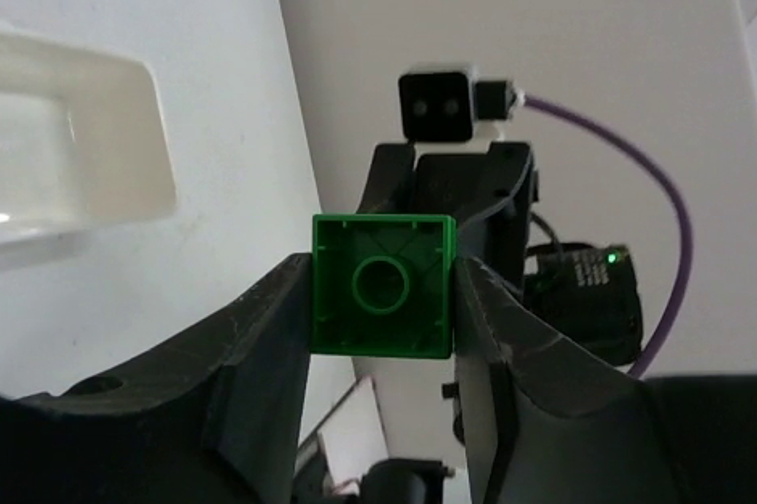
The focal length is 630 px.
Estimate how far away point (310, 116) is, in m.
0.839
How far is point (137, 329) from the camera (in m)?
0.418
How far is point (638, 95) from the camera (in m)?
0.753
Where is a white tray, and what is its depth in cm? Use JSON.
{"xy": [33, 134], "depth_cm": 36.1}
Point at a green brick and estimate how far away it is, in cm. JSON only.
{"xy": [384, 266], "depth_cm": 14.8}
